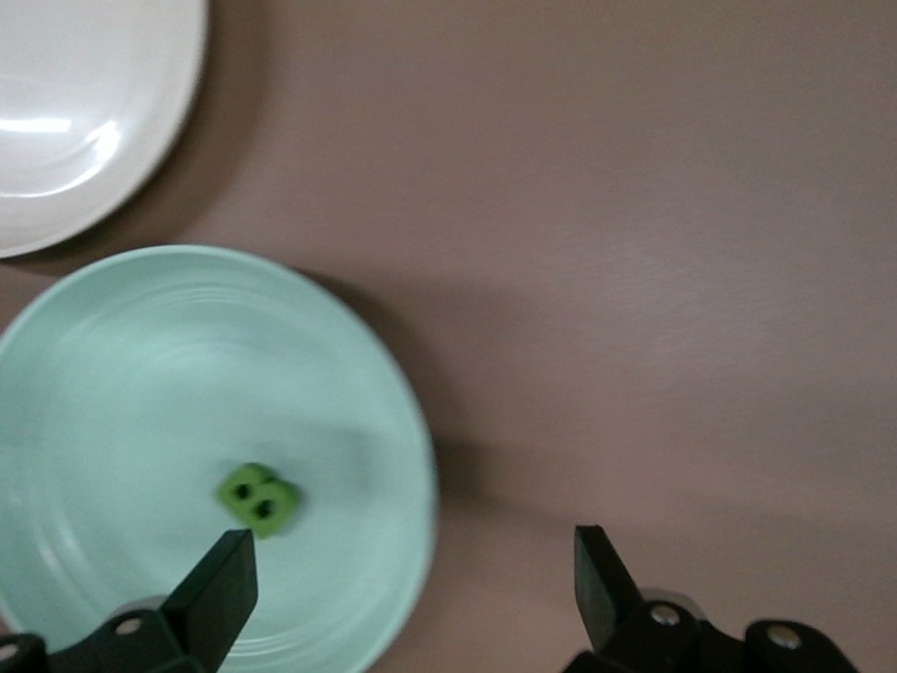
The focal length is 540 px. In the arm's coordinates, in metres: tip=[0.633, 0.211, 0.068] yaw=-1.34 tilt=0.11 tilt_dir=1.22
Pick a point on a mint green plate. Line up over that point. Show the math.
Mint green plate: at (140, 365)
Going straight down, the gripper lands at: (437, 476)
Offset right in the image: about -0.129 m
Offset up in the image: about 0.046 m
Image right, in the arm's axes = (cos(yaw), sin(yaw)) = (cos(-1.34), sin(-1.34)) = (0.229, -0.973)
Image up, in the arm's axes = (-sin(yaw), cos(yaw)) = (0.973, 0.229)
Move = offset right * image right + offset up * image up = -0.129 * (0.229, -0.973) + 0.046 * (0.973, 0.229) = (0.015, 0.136) m
New position = tip + move = (0.633, 0.211) + (0.015, 0.136) = (0.648, 0.347) m
Distance to move = sqrt(0.015^2 + 0.136^2) = 0.137 m
Already lined up (within 0.02 m)? 0.137 >= 0.02, so no
